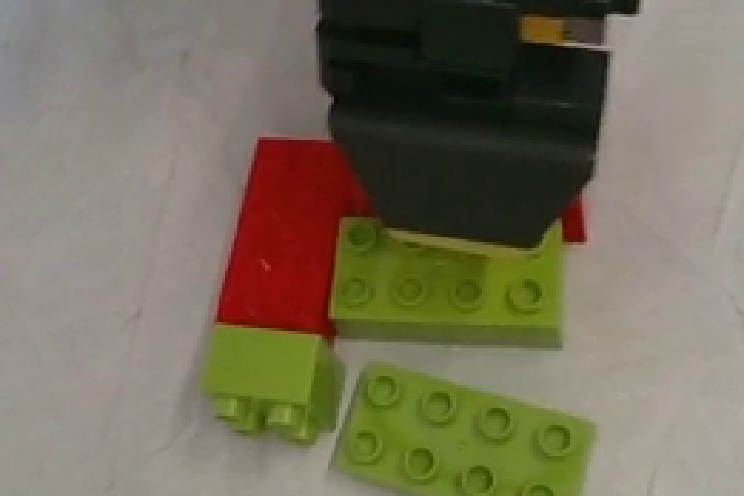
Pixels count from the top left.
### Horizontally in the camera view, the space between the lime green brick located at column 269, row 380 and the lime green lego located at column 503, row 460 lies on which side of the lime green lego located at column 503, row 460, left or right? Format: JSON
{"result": "left"}

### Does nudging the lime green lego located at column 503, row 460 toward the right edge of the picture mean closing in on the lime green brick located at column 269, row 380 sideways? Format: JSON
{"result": "no"}

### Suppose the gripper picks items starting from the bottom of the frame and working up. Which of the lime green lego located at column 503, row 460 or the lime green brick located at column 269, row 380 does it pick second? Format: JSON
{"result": "the lime green brick"}

